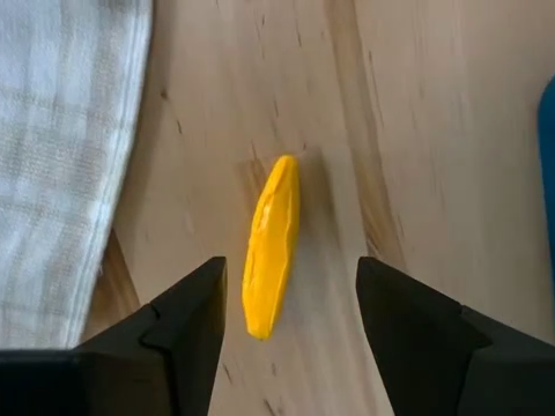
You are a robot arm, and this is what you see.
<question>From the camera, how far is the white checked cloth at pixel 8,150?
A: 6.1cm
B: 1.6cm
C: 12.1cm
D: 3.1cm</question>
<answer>C</answer>
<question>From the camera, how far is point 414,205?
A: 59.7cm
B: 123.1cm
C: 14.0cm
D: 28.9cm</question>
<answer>C</answer>
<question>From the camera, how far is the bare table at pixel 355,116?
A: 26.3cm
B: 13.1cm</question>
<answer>B</answer>
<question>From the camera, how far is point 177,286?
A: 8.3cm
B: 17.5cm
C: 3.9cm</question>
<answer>A</answer>
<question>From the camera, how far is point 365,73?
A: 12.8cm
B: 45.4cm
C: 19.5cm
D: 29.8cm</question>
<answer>A</answer>
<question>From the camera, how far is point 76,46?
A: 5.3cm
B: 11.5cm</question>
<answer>B</answer>
